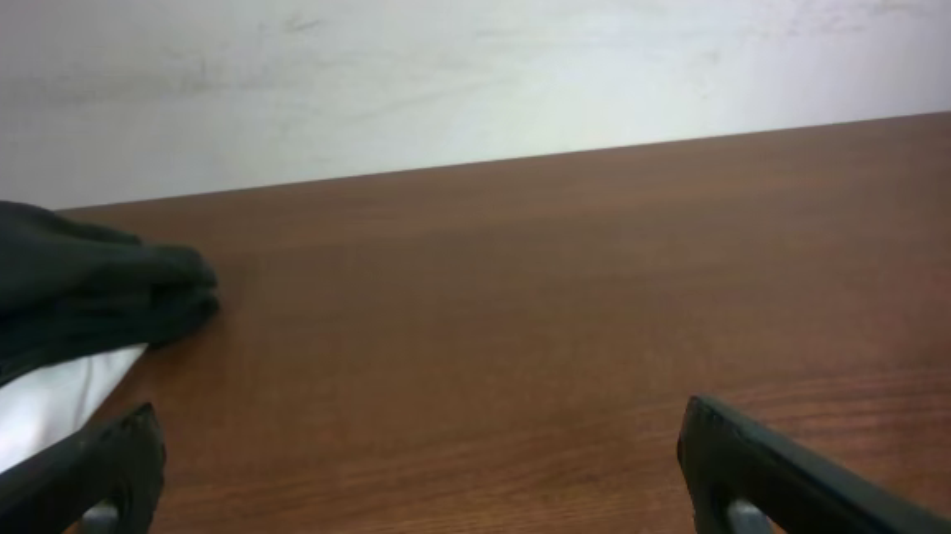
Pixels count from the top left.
- Locate the black garment with one point.
- (12,295)
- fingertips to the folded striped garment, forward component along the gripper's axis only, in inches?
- No folded striped garment in view
